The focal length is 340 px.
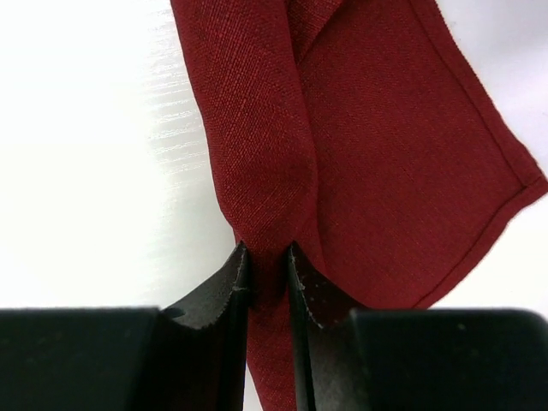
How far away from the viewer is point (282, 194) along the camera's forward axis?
12.9 cm

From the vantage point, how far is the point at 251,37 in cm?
11.9

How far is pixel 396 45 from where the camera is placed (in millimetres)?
154

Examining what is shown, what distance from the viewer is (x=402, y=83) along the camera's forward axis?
15.8cm

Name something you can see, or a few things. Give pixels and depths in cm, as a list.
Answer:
- napkin (386, 171): 16.9 cm

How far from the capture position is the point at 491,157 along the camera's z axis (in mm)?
181

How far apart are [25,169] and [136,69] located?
0.199ft

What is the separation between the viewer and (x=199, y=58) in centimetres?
12.4

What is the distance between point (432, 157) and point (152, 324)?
0.170 metres

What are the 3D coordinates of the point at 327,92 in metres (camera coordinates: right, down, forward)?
(0.025, -0.052, 0.151)

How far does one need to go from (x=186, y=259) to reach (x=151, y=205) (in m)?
0.031

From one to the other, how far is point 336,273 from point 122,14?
0.493 feet

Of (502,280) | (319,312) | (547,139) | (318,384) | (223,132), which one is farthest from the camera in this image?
(502,280)

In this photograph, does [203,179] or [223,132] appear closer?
[223,132]

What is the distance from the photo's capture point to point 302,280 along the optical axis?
104mm

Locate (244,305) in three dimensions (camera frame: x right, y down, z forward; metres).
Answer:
(-0.009, 0.031, 0.104)

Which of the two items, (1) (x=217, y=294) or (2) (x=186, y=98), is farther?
(2) (x=186, y=98)

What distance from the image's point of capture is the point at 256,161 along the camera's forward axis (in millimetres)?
126
